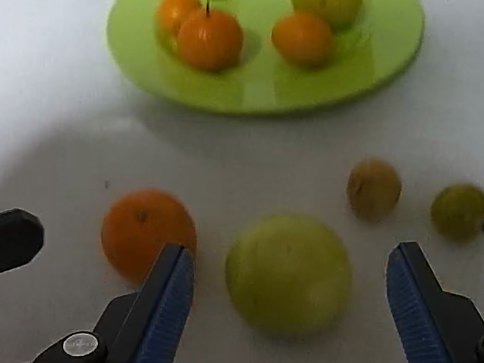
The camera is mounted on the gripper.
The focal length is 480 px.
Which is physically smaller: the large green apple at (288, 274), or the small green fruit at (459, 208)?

The small green fruit.

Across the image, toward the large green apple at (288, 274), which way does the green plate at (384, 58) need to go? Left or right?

Left.

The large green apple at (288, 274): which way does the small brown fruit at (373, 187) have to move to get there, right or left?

Left.

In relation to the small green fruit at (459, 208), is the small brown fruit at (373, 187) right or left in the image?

Left.

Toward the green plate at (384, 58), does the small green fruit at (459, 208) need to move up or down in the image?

Up.

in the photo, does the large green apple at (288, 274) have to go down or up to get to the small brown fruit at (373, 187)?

Up.

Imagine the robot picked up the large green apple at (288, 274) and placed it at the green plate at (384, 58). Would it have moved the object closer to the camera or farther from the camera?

Farther.

